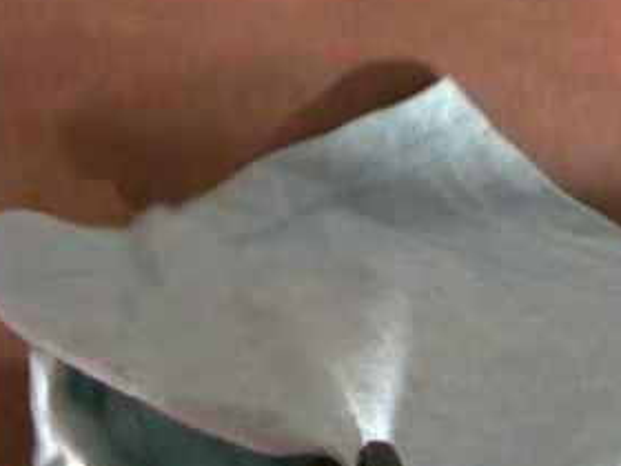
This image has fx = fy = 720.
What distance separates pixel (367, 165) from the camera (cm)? 21.6
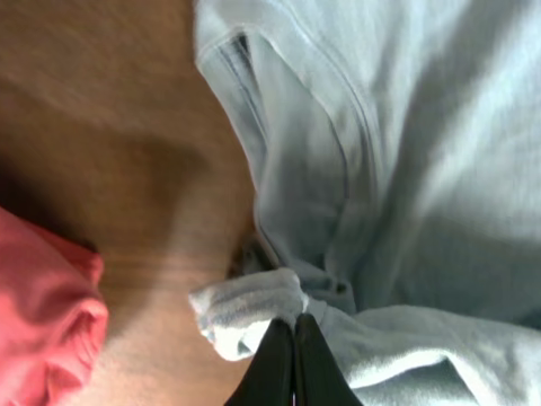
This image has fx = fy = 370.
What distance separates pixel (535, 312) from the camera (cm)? 18.4
